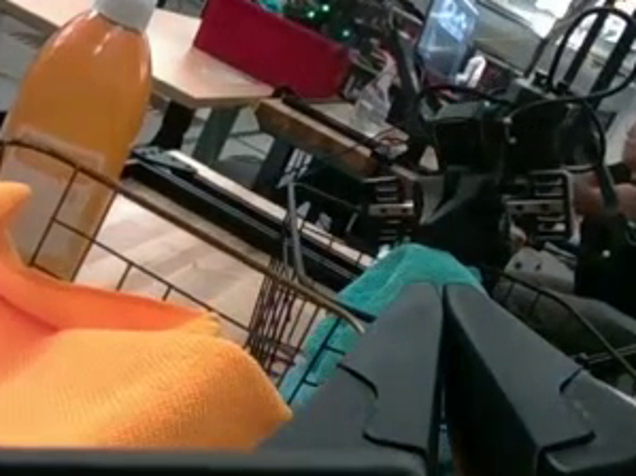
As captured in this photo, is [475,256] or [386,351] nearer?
[386,351]

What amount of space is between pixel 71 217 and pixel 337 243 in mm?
468

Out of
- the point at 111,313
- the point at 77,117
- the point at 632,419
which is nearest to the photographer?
the point at 632,419

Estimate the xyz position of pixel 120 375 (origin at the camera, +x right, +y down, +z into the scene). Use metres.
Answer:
(-0.068, 0.047, 0.249)

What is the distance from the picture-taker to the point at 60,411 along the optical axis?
23.4 cm

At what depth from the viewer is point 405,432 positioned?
0.203ft

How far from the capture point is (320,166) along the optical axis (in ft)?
6.08

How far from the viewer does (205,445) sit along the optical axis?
239 mm

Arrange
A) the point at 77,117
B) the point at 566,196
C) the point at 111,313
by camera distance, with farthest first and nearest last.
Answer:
the point at 566,196 → the point at 77,117 → the point at 111,313

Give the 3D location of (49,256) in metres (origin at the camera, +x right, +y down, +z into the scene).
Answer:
(-0.158, 0.010, 0.427)

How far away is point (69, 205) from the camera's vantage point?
425 millimetres

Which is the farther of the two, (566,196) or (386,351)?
(566,196)

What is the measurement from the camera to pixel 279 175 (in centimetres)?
188.6

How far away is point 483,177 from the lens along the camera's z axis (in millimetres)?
549

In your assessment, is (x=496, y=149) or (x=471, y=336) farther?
(x=496, y=149)

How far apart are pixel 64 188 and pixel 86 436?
239 mm

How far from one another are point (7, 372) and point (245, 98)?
58.18 inches

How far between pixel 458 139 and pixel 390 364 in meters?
0.51

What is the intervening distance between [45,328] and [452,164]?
13.99 inches

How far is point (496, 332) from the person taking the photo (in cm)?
8.3

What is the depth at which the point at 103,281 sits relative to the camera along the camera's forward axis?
0.55m

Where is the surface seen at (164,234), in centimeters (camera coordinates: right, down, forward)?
(-14.6, -0.4, 68.4)

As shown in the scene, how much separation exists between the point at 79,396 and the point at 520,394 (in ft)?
0.67
